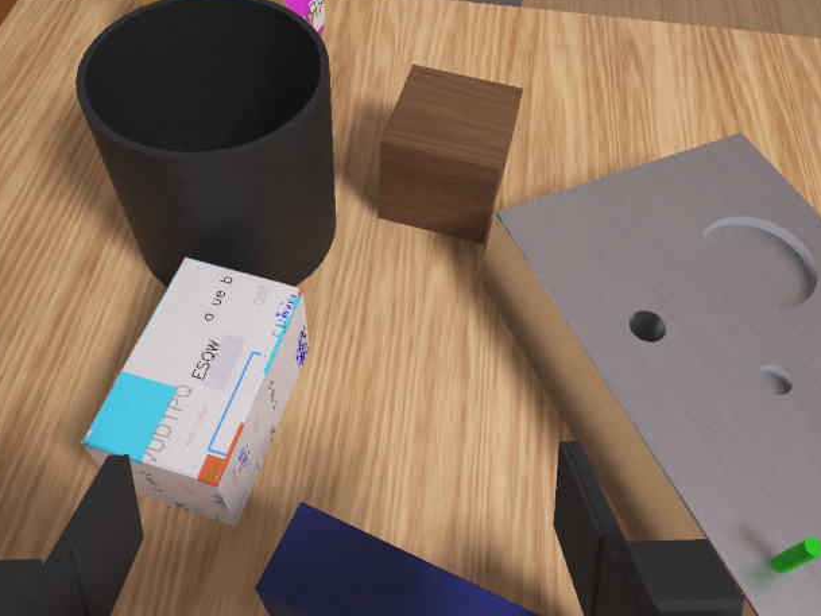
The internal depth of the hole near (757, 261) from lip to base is 0.5 cm.
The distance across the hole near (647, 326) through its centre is 1.2 cm.
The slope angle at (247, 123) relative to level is 90°.
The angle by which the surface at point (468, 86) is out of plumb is 90°.
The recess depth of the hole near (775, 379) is 0.4 cm.
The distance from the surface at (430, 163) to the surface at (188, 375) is 12.5 cm.
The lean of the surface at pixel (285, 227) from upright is 0°.
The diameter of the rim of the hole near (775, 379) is 1.1 cm.
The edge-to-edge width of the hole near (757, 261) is 4.1 cm.
